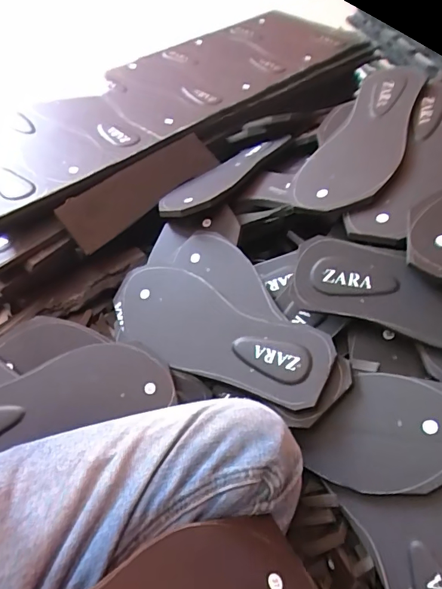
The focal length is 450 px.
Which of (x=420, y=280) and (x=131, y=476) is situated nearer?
(x=131, y=476)

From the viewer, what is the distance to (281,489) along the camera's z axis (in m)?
0.336

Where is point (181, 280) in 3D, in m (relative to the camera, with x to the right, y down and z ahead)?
(-0.043, -0.015, 0.493)

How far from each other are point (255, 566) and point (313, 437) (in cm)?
14.1

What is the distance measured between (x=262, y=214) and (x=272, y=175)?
0.099 meters

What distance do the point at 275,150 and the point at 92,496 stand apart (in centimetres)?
48.8

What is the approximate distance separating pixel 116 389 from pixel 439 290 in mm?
317

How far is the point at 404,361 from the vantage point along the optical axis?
1.404ft

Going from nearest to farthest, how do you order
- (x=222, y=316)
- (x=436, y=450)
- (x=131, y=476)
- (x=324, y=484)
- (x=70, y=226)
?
(x=131, y=476), (x=436, y=450), (x=324, y=484), (x=222, y=316), (x=70, y=226)

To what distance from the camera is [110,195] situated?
567 millimetres

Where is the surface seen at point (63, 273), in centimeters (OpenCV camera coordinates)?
(-20.0, -2.6, 56.8)

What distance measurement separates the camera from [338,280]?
1.410ft

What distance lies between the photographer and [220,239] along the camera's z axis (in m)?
0.518

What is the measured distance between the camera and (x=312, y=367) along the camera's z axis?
406mm

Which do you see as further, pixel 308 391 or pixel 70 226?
pixel 70 226

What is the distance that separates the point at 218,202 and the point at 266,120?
0.186 meters

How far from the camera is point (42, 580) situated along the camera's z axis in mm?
286

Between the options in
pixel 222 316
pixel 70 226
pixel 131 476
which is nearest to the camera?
pixel 131 476

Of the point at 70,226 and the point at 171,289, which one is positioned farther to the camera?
the point at 70,226

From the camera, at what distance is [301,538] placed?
379 millimetres

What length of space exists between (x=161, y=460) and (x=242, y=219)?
0.305 m

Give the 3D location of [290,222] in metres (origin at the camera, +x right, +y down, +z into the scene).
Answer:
(0.084, -0.086, 0.538)

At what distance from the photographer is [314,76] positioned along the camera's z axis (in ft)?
2.572
